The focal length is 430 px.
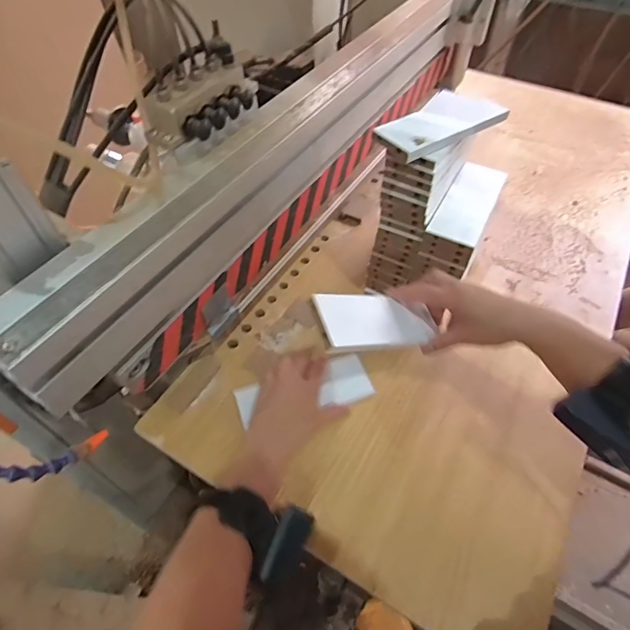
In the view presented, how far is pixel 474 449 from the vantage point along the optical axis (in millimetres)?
528

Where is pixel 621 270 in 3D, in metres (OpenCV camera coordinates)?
(0.496, -0.072, 0.694)

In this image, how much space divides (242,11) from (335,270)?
2.745ft

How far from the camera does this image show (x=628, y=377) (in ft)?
1.250

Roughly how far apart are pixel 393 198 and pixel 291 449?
321 millimetres

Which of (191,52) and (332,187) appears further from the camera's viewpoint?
(332,187)

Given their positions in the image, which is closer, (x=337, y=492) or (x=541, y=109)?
(x=337, y=492)

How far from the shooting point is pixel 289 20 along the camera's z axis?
104.6cm

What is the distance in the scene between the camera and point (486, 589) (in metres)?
0.431

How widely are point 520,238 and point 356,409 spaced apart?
0.435 metres

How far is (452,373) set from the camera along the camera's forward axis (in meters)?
0.583

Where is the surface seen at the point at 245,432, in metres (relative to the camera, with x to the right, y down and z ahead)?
(-0.082, 0.139, 0.509)

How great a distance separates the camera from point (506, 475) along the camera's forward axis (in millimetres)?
502

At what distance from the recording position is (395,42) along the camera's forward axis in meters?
0.667

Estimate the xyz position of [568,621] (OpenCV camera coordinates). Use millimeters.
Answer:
(594, 717, 1005)

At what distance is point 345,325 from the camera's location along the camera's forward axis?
0.421 m

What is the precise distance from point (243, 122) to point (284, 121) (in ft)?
0.178

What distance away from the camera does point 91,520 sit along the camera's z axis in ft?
4.230

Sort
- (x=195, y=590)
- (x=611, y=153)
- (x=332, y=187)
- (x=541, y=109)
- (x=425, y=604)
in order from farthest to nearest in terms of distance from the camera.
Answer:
(x=541, y=109)
(x=611, y=153)
(x=332, y=187)
(x=425, y=604)
(x=195, y=590)

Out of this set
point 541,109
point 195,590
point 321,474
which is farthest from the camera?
point 541,109

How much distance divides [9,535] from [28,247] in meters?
1.464

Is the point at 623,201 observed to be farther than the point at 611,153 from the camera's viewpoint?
No

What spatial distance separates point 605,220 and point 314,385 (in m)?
0.622
